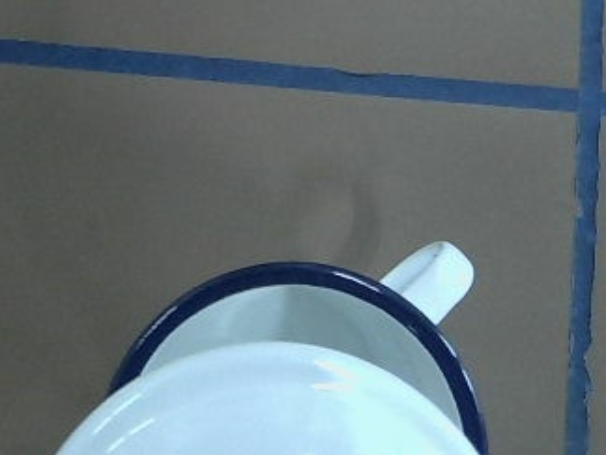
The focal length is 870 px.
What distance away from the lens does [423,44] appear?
356mm

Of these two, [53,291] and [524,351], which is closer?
[53,291]

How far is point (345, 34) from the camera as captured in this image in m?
0.35

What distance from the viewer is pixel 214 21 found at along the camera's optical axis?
0.35 meters

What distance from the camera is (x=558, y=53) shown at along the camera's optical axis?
0.36 metres

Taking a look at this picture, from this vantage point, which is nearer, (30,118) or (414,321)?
(414,321)

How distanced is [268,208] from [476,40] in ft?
0.36

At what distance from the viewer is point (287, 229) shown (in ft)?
1.14

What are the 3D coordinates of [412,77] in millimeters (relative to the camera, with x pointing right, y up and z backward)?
(44, 61, -355)

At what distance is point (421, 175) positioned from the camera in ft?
1.17

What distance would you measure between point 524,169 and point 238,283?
6.33 inches

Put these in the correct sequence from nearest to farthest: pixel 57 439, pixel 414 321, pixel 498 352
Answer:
1. pixel 414 321
2. pixel 57 439
3. pixel 498 352

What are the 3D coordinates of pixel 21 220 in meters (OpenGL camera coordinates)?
(-0.111, 0.003, -0.335)

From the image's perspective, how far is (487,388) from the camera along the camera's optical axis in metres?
0.36

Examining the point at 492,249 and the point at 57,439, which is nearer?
the point at 57,439

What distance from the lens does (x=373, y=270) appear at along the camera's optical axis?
1.158ft

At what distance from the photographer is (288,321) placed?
25.2cm

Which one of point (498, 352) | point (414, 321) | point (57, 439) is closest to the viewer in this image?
point (414, 321)

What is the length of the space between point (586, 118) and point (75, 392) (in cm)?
23.1

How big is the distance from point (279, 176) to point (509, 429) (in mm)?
134

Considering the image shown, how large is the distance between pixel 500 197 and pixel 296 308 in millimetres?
138

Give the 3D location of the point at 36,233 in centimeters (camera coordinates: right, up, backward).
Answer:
(-10.5, -0.2, -33.6)

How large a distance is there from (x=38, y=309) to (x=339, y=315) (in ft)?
0.46
